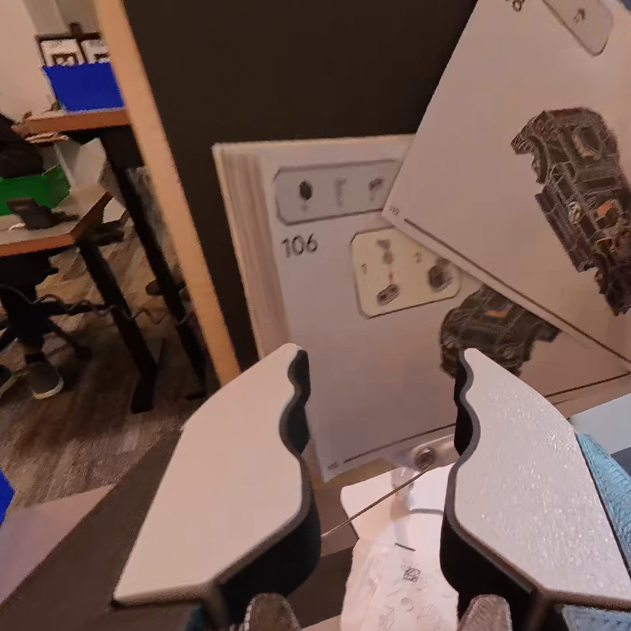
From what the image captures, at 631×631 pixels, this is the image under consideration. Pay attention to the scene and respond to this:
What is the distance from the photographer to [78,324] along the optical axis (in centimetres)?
261.1

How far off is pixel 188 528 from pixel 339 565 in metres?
0.286

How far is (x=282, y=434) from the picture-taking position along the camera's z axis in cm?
8.9

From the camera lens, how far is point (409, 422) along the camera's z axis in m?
0.181

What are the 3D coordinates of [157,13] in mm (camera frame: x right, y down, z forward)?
(-47, -93, 163)

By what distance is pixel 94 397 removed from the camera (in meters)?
1.905

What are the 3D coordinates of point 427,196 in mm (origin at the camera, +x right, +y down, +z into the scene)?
(46, -45, 171)

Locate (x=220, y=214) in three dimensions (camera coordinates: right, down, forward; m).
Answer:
(-0.032, -0.034, 0.171)

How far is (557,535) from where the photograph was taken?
59 mm

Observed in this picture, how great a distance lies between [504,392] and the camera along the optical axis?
3.79 inches

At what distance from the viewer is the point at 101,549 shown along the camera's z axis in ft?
0.221

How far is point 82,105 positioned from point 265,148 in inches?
58.96

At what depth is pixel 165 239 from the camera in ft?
8.338

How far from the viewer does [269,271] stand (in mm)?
166
